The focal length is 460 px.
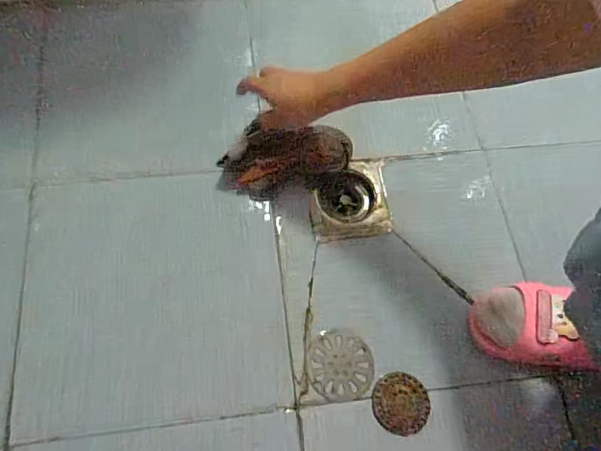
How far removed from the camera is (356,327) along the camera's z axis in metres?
0.551

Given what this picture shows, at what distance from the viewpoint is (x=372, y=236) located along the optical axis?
0.596m

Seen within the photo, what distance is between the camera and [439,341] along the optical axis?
547 millimetres

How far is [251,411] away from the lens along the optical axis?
50.1cm

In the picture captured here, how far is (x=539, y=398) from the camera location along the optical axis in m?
0.513

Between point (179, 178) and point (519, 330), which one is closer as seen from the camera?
point (519, 330)

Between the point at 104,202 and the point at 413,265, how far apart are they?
40.1 centimetres

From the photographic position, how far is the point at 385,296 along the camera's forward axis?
0.569 metres

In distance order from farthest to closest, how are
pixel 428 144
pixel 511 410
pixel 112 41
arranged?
pixel 112 41 > pixel 428 144 > pixel 511 410

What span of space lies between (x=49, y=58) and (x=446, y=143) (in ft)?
2.022

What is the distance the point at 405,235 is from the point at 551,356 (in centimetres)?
20.7

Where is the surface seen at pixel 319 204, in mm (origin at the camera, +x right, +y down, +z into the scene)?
(24, -27, 602)

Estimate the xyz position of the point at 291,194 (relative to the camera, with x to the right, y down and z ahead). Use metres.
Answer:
(-0.012, -0.040, 0.598)

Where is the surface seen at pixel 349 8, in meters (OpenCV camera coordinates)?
(0.081, -0.361, 0.772)

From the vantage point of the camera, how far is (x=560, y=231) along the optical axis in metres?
0.631

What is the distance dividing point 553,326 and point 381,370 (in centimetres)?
19.2

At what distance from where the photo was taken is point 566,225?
635 millimetres

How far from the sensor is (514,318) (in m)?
0.530

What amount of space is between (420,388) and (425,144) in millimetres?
326

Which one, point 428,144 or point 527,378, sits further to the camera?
point 428,144

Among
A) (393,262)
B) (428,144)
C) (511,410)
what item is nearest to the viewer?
(511,410)

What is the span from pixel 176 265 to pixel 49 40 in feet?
1.373

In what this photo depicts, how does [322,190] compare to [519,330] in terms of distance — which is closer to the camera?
[519,330]
